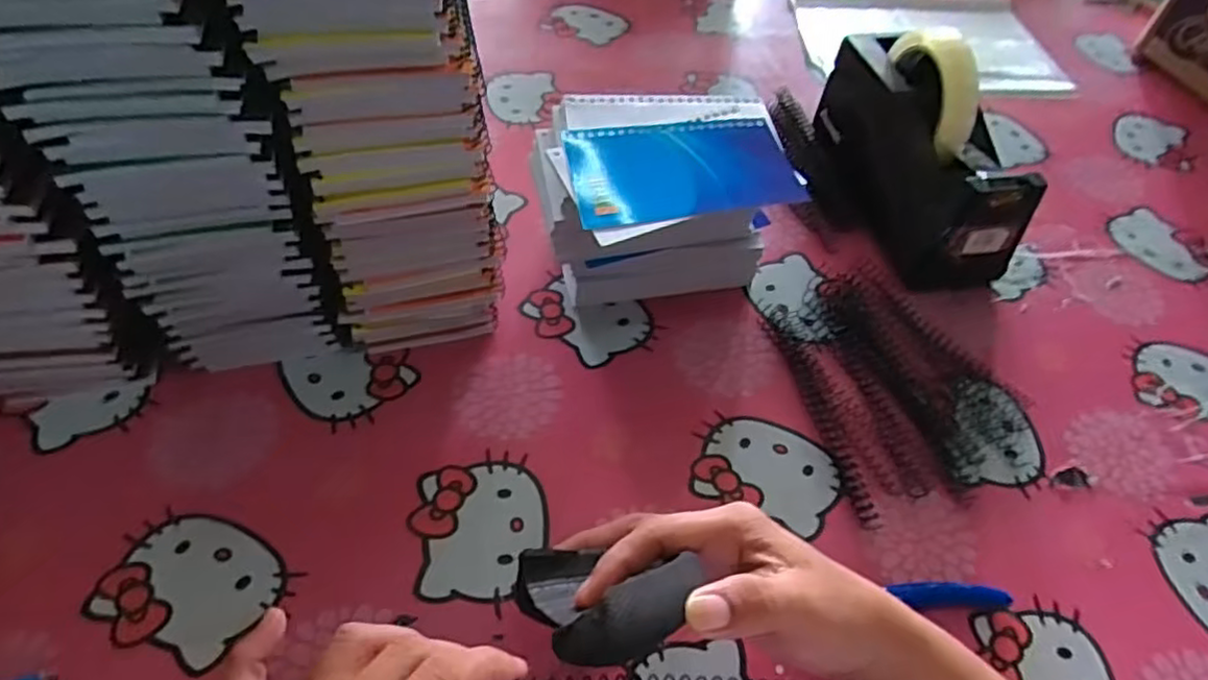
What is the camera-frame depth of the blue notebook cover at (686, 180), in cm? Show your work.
Edges: (570, 181), (784, 153)
True size across the view ≈ 12.7 cm
Size in the image = √((784 - 570)² + (181 - 153)²) = 216 px
Focal length ≈ 700 px
Distance = focal length × true size / size in the image = 700 × 12.7 / 216 = 41.2 cm
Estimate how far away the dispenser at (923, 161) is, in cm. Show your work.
Edges: (859, 34), (998, 279)
True size across the view ≈ 21.4 cm
Size in the image = √((998 - 859)² + (279 - 34)²) = 282 px
Distance = focal length × true size / size in the image = 700 × 21.4 / 282 = 53.1 cm
